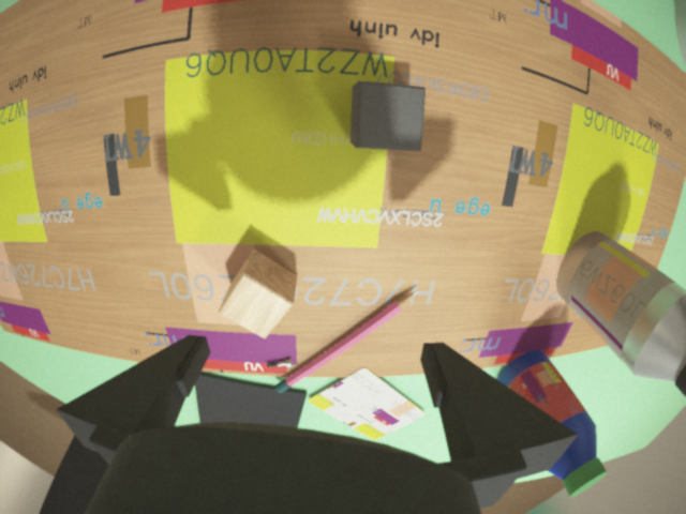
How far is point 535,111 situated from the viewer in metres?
0.135

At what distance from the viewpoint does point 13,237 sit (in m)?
0.140

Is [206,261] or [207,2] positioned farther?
[206,261]

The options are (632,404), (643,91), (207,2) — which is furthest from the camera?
(632,404)

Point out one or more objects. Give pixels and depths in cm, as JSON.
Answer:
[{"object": "bolt", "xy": [281, 363], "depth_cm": 19.3}, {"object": "bottle", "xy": [627, 306], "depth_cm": 12.0}, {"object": "card", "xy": [367, 405], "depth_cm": 22.2}, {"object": "block", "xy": [387, 116], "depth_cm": 11.1}, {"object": "tile", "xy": [247, 402], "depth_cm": 21.3}, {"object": "cube", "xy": [259, 295], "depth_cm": 14.1}]

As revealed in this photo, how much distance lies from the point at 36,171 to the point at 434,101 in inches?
9.33

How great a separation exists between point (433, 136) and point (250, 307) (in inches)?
4.75

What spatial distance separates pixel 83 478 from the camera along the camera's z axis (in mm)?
867

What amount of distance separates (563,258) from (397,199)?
0.421 feet

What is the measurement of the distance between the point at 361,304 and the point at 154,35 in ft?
0.605

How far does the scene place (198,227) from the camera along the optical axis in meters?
0.152

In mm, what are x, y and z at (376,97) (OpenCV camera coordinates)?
(13, -60, 108)

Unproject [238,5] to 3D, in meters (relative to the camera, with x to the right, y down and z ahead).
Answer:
(-0.048, -0.115, 0.106)

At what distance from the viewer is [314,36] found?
0.116 m

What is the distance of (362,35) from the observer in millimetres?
117

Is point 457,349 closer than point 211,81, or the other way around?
point 211,81

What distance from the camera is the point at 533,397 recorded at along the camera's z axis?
0.181 meters

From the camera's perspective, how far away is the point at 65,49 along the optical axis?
9.8 cm
